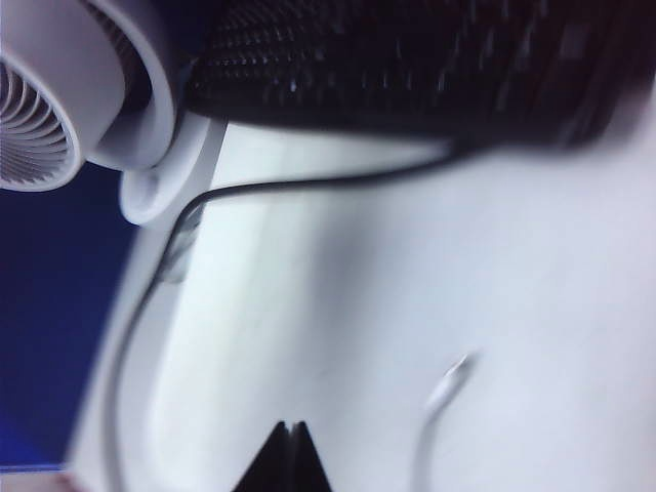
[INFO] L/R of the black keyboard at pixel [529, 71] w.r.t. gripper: right
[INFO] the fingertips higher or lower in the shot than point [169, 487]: higher
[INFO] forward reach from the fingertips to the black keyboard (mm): 143
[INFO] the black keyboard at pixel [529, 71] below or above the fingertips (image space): above
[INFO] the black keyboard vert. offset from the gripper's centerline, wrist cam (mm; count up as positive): 41
